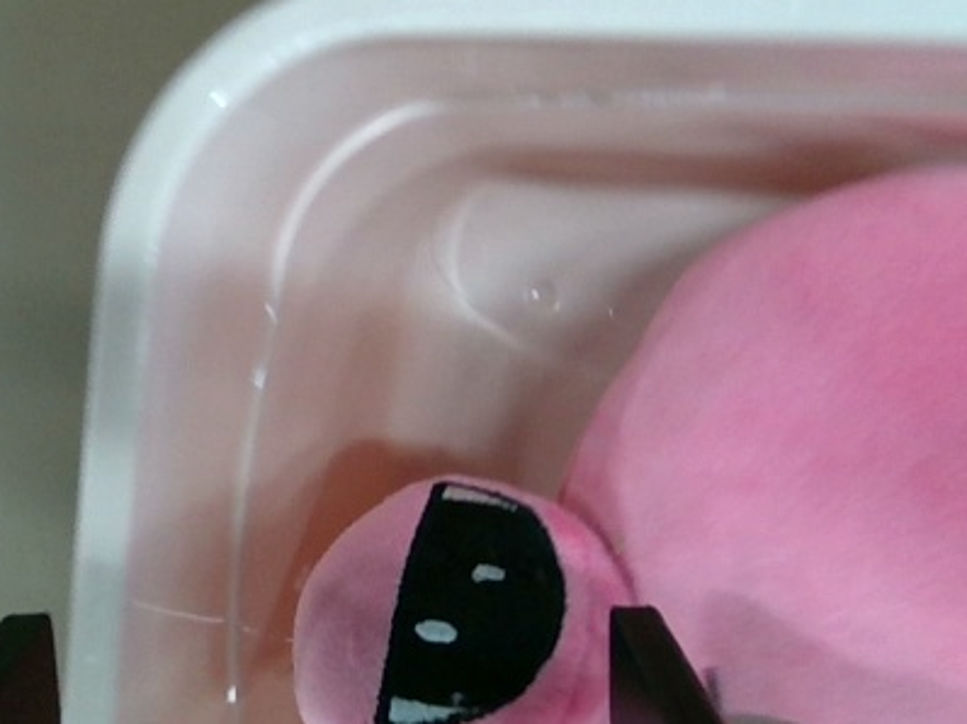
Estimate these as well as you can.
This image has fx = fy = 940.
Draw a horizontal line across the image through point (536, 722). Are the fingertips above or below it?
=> Above.
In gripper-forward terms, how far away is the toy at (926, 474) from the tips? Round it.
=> 2 cm.
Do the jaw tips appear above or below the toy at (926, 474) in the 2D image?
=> Below.
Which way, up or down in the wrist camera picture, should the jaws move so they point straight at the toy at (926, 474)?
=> Up.
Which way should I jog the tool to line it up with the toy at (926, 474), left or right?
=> Right.
